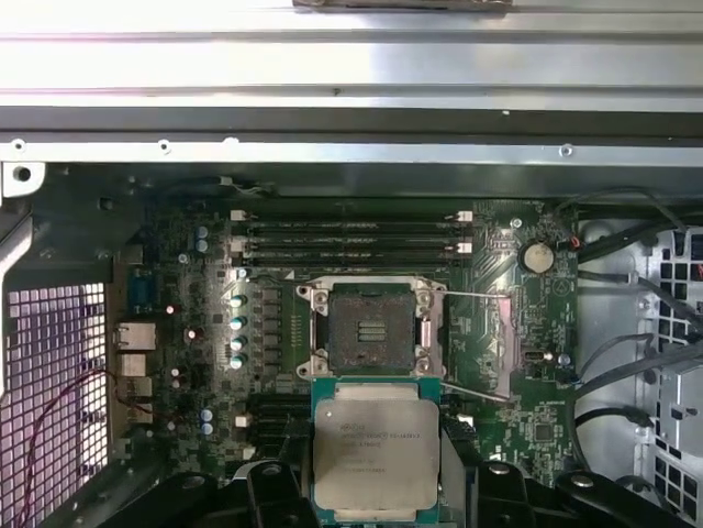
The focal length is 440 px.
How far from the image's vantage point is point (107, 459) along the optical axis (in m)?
0.26

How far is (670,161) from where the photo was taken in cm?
15.1

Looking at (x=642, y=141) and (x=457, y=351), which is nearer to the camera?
(x=642, y=141)

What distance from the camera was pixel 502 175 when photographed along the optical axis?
0.22 meters

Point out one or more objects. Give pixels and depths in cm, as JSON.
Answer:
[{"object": "open socket", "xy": [368, 331], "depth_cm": 30.0}, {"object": "motherboard", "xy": [199, 364], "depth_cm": 30.2}, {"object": "cpu", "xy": [376, 451], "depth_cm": 15.0}]

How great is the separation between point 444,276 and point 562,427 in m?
0.14

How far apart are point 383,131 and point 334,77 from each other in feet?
0.65

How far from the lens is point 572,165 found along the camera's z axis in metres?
0.15

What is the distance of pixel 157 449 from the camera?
11.90 inches

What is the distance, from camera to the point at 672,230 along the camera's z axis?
298mm

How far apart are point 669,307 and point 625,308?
1.06 inches

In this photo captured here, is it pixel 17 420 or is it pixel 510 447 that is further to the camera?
pixel 510 447

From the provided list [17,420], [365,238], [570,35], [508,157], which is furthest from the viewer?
[570,35]

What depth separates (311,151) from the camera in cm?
15.0

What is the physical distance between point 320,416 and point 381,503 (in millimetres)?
37

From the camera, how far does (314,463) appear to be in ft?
0.49

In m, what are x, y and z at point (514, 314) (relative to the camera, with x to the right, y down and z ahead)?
(0.115, 0.030, 0.304)

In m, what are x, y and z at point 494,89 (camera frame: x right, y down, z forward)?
(0.108, -0.134, 0.322)
